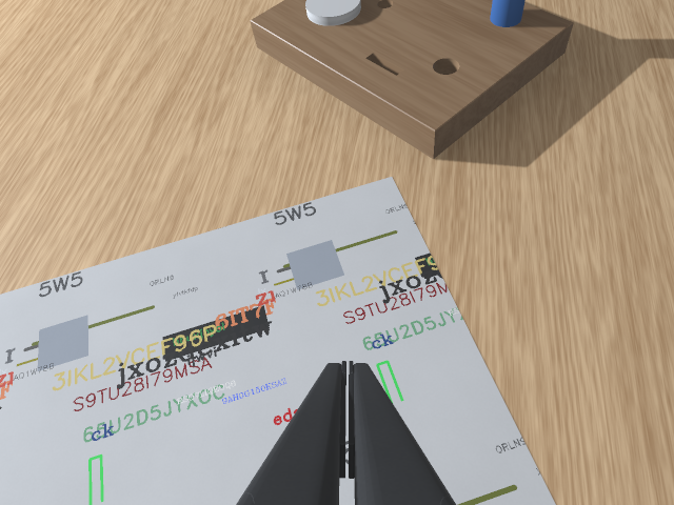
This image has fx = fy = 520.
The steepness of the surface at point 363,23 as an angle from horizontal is 0°.
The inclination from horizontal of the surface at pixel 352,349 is 0°.
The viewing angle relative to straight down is 35°.
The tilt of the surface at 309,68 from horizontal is 90°.
